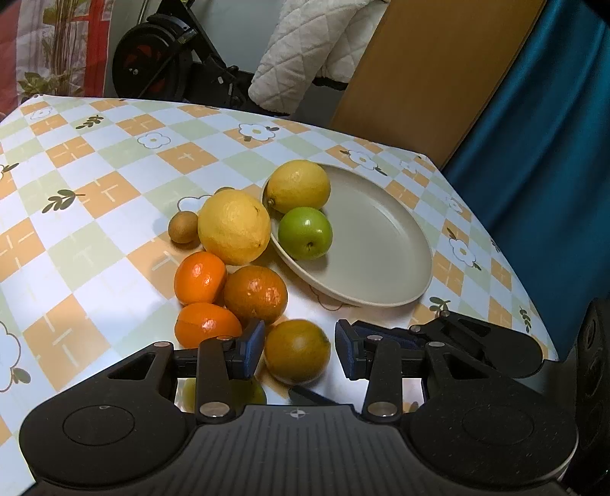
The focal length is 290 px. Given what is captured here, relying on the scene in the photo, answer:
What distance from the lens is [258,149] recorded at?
365 mm

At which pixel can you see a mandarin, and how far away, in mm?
(199, 277), 182 mm

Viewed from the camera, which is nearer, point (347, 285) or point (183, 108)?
point (347, 285)

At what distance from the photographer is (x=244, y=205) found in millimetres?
199

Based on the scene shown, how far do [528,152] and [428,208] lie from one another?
34.9 centimetres

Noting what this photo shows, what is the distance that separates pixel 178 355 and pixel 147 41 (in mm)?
1306

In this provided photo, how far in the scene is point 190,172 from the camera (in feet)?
0.950

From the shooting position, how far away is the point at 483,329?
16.1cm

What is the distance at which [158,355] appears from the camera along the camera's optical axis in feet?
0.284

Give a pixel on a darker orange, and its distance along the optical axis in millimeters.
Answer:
(254, 294), 183 millimeters

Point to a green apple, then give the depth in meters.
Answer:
[305,233], 0.228 meters

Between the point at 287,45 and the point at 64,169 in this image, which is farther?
the point at 287,45

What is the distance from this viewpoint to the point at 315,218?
23.3 centimetres

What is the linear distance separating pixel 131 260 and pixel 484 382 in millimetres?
234

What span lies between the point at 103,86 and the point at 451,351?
1.224 metres

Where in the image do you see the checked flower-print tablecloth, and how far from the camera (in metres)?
[95,214], 0.212 metres

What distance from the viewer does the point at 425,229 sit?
38.2cm

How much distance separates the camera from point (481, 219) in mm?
594

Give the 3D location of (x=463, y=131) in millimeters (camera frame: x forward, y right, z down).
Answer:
(570, 410, -316)

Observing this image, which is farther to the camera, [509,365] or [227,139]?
[227,139]

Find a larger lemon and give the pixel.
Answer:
(235, 227)

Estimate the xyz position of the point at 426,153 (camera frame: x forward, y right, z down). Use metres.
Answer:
(0.646, 0.330, -0.269)

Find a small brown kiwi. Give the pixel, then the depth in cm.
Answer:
[183,227], 21.4 cm
